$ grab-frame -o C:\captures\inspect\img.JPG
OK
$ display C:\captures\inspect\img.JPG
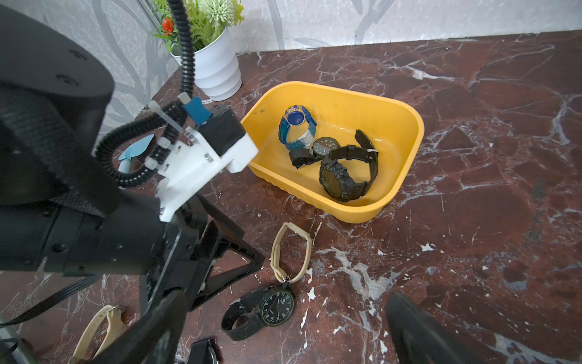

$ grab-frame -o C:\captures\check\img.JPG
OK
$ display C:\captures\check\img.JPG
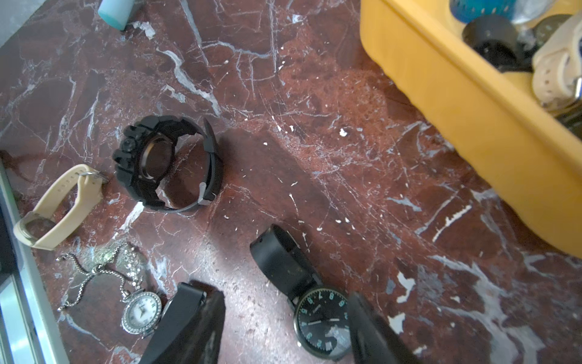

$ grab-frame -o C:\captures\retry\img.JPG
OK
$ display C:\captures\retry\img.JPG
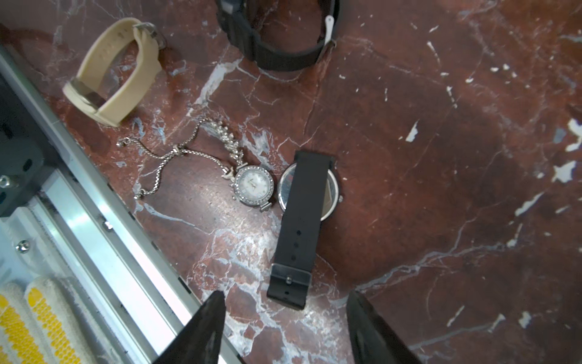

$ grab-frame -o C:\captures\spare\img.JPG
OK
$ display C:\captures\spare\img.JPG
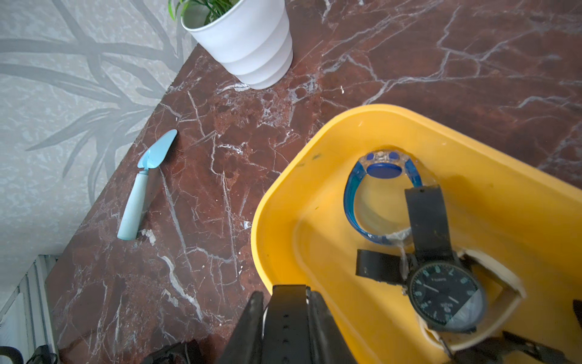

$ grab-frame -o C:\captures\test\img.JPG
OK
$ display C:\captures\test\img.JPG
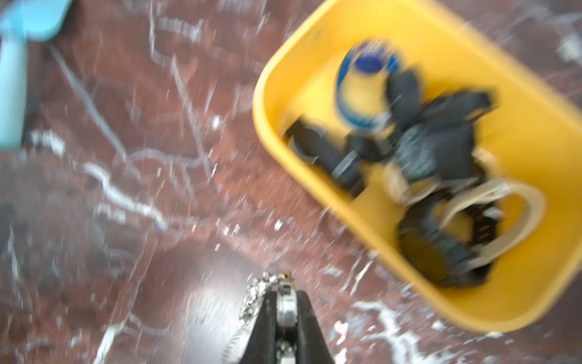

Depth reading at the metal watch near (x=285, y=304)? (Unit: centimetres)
Close to 7.8 cm.
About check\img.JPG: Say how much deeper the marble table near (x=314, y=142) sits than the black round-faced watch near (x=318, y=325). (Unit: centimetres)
About 3.9 cm.
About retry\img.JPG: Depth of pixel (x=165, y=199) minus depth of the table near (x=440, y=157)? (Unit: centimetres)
by 2.8 cm
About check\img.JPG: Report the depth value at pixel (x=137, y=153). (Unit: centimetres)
I'd say 14.9 cm.
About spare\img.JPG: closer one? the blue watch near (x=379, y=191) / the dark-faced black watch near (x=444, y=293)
Closer: the dark-faced black watch
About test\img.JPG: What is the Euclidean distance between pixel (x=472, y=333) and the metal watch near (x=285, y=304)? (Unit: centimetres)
Approximately 22.5 cm.
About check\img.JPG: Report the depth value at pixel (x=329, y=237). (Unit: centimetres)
Pixel (x=329, y=237) sits about 14.9 cm away.
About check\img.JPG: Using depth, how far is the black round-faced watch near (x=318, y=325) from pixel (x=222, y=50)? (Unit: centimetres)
Best guess: 24.3 cm.
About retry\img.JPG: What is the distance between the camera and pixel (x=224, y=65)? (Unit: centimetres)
15.2 cm.
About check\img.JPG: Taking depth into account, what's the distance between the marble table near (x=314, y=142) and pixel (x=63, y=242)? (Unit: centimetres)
Roughly 26.0 cm.
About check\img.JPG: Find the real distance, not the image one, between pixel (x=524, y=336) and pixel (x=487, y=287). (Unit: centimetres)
That's roughly 2.6 cm.
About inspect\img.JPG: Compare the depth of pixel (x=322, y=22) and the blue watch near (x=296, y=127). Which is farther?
It would be pixel (x=322, y=22).
